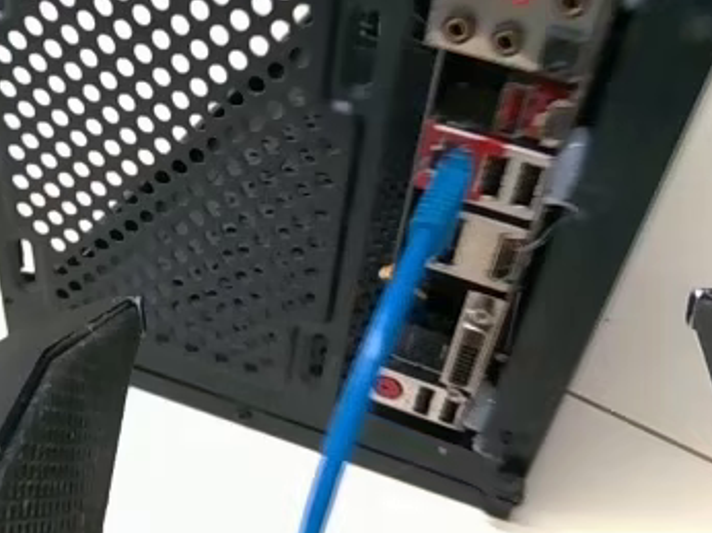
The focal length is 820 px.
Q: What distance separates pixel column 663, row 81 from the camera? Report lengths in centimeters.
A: 16.4 centimeters
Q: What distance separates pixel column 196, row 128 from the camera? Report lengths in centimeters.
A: 19.6 centimeters
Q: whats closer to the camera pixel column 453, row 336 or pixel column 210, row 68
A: Pixel column 210, row 68
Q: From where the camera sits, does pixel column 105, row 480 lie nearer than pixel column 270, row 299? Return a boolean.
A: True
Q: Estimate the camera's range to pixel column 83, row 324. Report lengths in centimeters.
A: 8.8 centimeters
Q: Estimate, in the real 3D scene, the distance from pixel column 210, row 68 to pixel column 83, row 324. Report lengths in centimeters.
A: 11.0 centimeters
